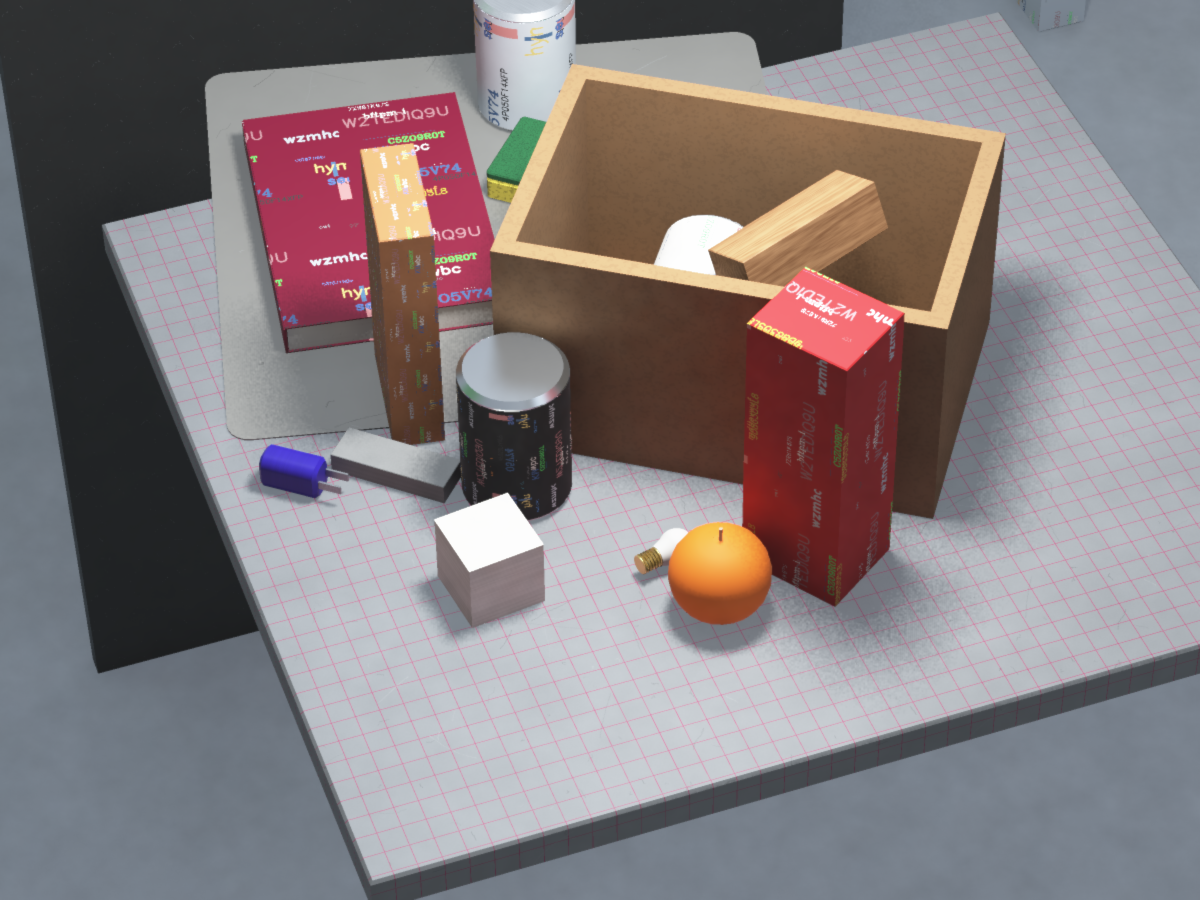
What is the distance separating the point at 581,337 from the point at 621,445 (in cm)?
9.6

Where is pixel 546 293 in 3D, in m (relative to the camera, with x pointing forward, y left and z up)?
(2.375, 0.035, 0.101)

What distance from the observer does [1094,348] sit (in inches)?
100.09

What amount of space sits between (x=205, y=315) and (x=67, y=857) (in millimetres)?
849

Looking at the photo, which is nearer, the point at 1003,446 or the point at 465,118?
the point at 1003,446

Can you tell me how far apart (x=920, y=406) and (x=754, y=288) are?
133 mm

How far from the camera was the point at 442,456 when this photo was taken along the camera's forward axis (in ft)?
8.038

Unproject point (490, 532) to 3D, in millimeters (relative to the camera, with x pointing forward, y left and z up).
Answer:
(2347, 70, -53)

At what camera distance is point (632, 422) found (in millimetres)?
2436

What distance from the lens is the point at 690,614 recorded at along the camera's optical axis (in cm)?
234.1

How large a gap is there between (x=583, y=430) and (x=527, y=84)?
0.342 metres

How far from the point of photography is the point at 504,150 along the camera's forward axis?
2.662 m

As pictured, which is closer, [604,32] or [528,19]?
[528,19]

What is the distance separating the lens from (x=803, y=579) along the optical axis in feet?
7.779

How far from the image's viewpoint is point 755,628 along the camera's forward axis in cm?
235.6

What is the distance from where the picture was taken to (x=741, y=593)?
2.321 meters

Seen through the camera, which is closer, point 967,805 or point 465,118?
point 465,118
